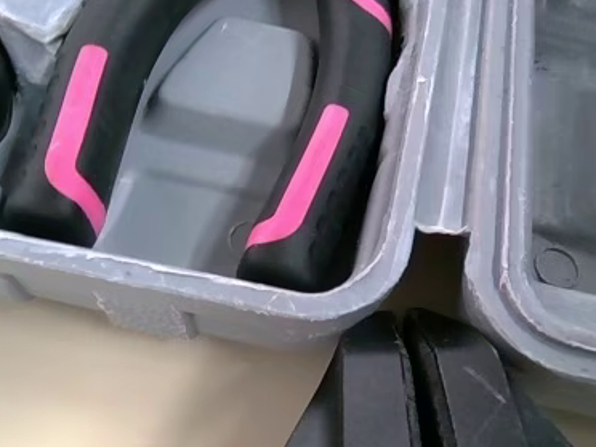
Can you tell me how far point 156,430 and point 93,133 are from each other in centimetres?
4.7

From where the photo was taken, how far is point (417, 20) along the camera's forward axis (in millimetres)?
118

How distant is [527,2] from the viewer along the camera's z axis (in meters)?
0.12

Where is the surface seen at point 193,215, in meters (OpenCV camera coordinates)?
(-0.018, -0.001, 0.111)

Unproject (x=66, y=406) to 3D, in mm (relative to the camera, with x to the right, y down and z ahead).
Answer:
(-36, 29, 101)

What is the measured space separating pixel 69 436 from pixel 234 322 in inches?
1.35

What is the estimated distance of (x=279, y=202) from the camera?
9.5 cm

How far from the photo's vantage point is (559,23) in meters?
0.14

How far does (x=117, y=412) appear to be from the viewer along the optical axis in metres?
0.10

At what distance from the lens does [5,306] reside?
0.354ft

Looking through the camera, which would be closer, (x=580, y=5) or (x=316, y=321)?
(x=316, y=321)

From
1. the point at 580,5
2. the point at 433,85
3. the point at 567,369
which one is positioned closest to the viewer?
the point at 567,369

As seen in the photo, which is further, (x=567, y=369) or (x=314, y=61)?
(x=314, y=61)

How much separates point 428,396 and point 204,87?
0.225 ft

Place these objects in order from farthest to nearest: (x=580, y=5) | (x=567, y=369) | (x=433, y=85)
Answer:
(x=580, y=5)
(x=433, y=85)
(x=567, y=369)

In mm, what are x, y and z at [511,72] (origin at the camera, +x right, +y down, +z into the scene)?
(35, -24, 103)

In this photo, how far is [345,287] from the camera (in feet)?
0.28

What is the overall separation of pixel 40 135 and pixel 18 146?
0.01 m

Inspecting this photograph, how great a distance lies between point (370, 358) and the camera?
0.07 meters

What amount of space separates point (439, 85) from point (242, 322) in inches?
1.97

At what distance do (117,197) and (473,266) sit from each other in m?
0.06

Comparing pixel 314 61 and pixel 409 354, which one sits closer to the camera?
pixel 409 354

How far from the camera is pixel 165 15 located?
0.390ft
